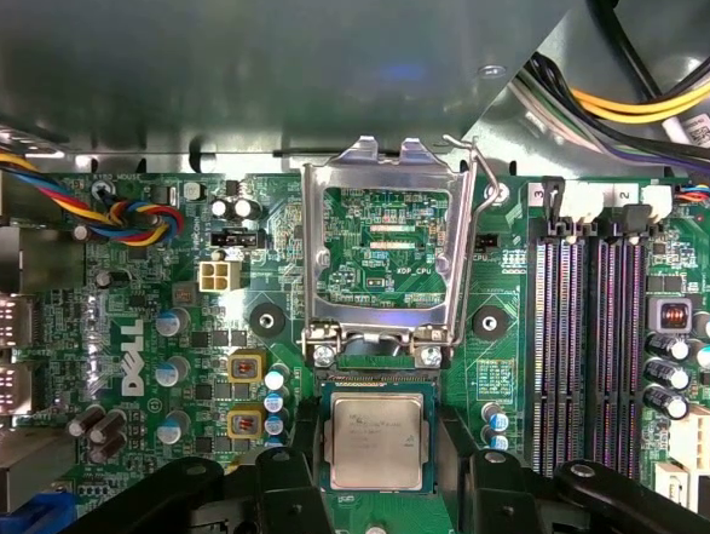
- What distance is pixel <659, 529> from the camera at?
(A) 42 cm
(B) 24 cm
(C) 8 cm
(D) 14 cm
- (C) 8 cm
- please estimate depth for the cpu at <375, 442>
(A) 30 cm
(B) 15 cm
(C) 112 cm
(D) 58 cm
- (B) 15 cm
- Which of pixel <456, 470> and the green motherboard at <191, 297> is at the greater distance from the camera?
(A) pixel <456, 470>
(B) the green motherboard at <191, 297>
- (B) the green motherboard at <191, 297>
